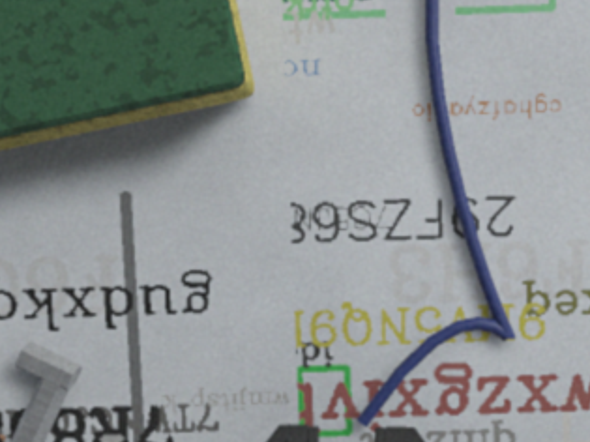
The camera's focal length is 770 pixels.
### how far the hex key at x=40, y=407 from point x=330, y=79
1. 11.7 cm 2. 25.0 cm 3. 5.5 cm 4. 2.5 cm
1

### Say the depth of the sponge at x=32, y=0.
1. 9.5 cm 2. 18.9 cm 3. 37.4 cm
2

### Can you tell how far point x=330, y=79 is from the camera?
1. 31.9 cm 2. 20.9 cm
2

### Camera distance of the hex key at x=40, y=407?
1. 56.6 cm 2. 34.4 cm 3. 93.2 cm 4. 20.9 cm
4

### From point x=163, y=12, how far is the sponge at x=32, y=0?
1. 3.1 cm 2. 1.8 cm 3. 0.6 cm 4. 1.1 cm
1

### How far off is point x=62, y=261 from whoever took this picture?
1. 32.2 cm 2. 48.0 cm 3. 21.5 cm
3

